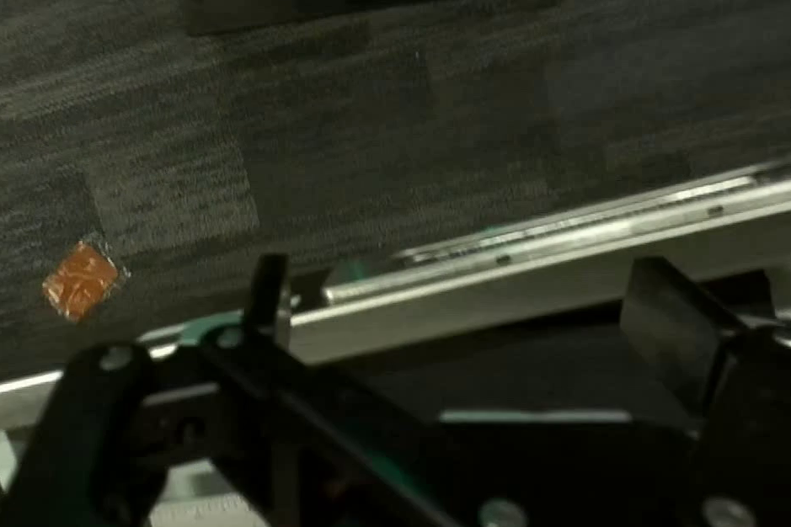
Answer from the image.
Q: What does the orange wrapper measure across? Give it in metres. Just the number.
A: 0.13
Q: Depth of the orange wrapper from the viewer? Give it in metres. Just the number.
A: 1.34
